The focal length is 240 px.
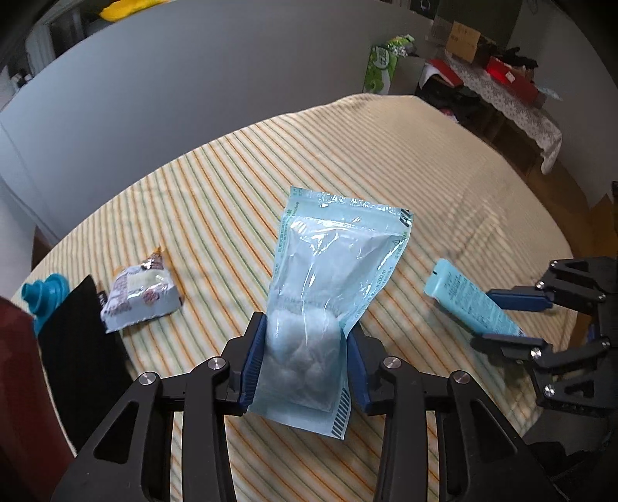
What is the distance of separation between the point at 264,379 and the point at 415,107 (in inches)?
16.38

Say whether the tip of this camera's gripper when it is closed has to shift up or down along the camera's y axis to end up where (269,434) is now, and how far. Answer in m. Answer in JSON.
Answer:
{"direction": "down", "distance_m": 0.075}

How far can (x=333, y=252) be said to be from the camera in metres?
0.12

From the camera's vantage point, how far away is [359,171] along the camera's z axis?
0.22 m

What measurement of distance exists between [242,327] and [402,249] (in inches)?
4.24

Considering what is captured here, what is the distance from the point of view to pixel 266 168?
212 mm

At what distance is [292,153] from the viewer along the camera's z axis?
8.82 inches

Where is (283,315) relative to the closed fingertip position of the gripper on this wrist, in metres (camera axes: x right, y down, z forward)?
(-0.009, -0.006, -0.018)

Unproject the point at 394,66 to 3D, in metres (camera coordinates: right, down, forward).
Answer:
(0.308, -0.636, 0.570)

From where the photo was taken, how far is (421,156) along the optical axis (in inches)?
9.32

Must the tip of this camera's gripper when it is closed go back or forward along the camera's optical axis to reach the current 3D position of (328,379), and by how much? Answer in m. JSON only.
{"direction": "back", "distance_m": 0.030}

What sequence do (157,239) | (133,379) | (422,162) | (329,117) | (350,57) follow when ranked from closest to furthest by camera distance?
(133,379)
(157,239)
(422,162)
(329,117)
(350,57)

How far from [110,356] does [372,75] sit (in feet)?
3.26

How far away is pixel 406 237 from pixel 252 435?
0.15 meters

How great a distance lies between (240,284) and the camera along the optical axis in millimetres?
161

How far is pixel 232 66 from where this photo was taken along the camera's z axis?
1.367 feet

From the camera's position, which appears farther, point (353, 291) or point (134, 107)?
point (134, 107)

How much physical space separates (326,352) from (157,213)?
7.26 inches

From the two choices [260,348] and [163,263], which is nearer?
[260,348]

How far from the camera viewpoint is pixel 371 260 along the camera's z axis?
4.73 inches

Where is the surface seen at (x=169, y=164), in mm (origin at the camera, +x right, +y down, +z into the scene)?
(-142, -97, 214)

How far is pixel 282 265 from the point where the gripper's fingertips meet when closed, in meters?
0.03

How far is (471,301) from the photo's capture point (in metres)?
0.13

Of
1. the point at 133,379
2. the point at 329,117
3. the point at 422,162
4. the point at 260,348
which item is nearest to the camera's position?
the point at 260,348

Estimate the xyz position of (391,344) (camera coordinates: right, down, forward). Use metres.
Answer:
(0.059, 0.059, 0.144)

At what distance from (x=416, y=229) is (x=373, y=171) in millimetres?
73

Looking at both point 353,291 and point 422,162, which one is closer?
point 353,291
